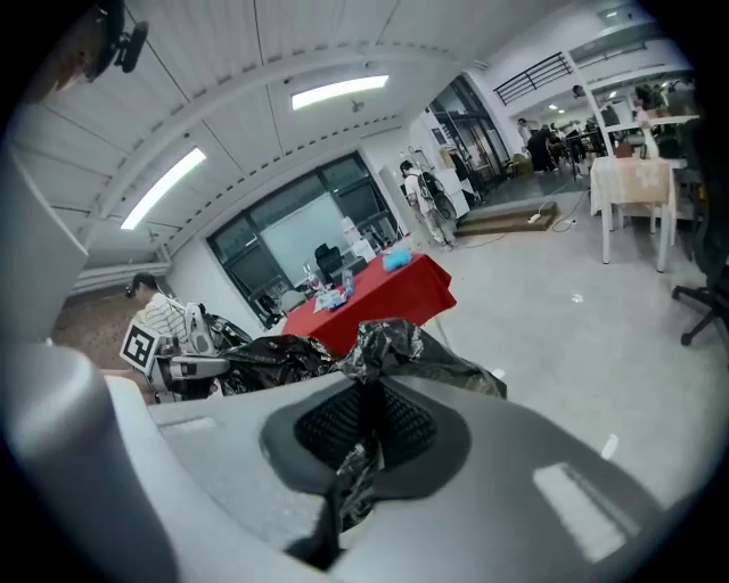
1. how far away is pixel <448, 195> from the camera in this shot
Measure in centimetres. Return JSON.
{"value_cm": 238.9}
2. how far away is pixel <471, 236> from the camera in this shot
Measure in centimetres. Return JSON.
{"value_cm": 278.5}
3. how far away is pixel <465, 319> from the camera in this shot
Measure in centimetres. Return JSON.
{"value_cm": 132.2}
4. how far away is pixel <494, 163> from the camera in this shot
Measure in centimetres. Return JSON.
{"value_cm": 404.5}
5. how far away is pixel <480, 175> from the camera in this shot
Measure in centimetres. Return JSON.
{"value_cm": 371.2}
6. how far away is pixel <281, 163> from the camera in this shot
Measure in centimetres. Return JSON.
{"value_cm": 248.7}
